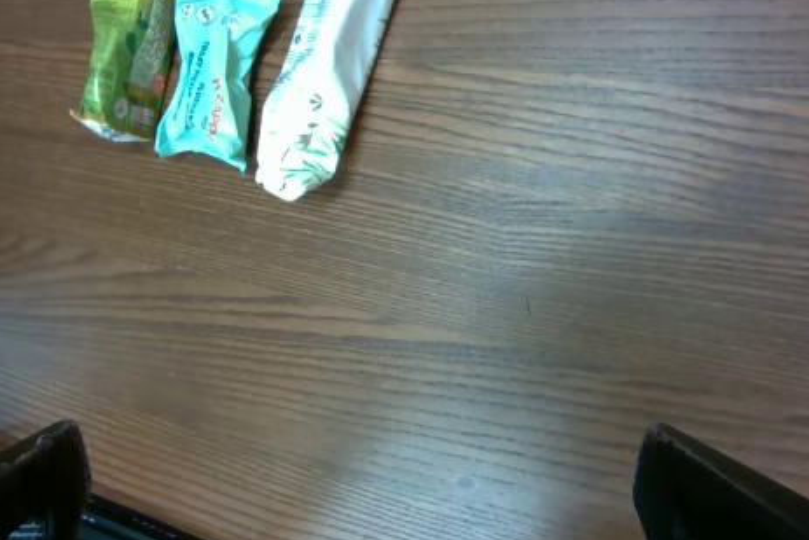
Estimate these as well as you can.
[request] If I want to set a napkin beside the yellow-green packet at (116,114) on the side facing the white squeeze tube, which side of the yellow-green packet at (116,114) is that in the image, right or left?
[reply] right
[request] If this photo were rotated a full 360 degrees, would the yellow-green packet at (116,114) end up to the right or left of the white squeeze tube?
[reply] left
